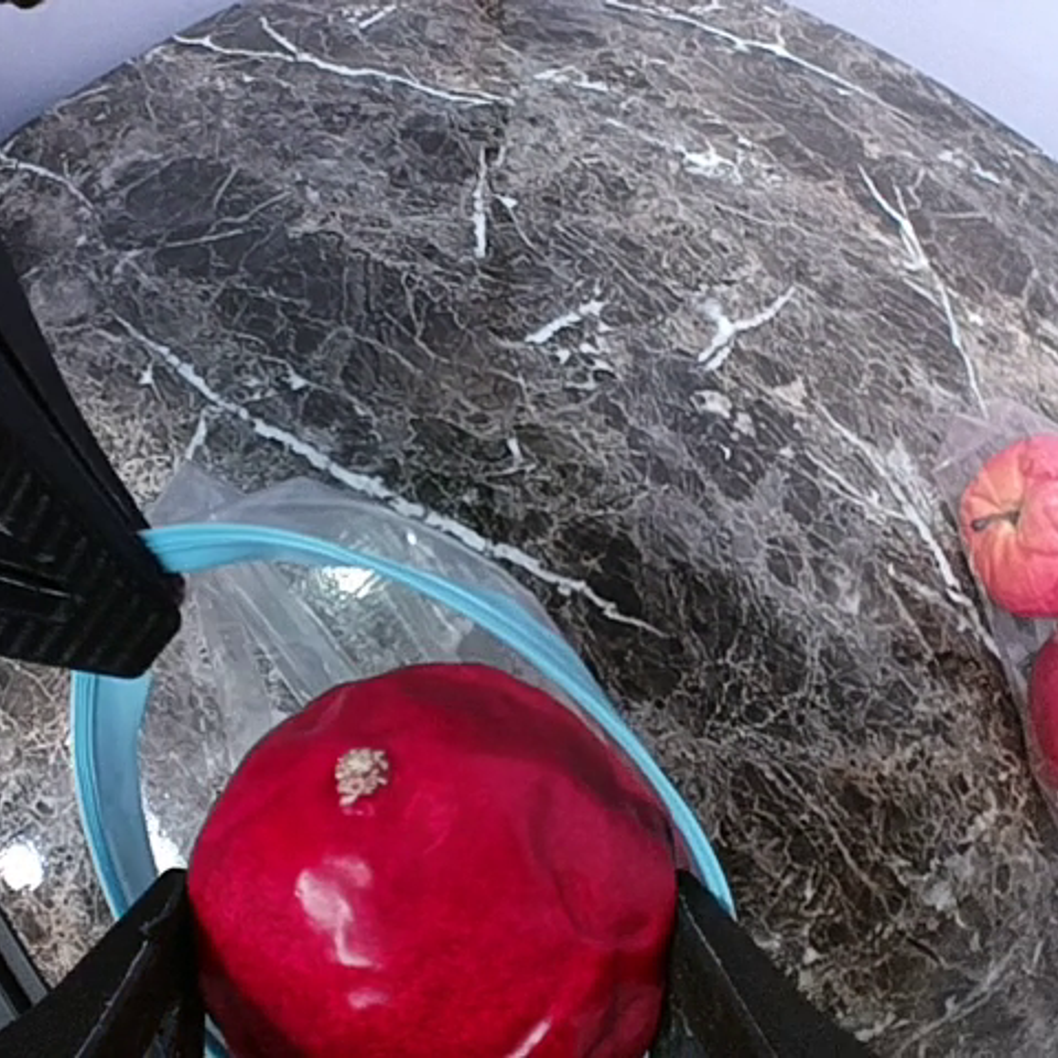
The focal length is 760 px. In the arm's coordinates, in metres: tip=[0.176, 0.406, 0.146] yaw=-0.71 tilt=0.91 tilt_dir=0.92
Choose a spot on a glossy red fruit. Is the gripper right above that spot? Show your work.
Glossy red fruit: at (433, 869)
Where the gripper would land: (427, 913)
Error right in the picture ≈ 0.003 m
Error up in the picture ≈ 0.006 m
Picture right, in the arm's axes = (cos(yaw), sin(yaw)) = (cos(-0.71), sin(-0.71)) = (0.758, -0.652)
Picture up, in the arm's axes = (-sin(yaw), cos(yaw)) = (0.652, 0.758)
Move = error right × picture right + error up × picture up = 0.003 × (0.758, -0.652) + 0.006 × (0.652, 0.758) = (0.006, 0.003) m
Target = tip + move = (0.176, 0.406) + (0.006, 0.003) = (0.182, 0.409) m
Length of the move = √(0.006² + 0.003²) = 0.007 m
Lined up (within 0.02 m)? 0.007 < 0.02, so yes
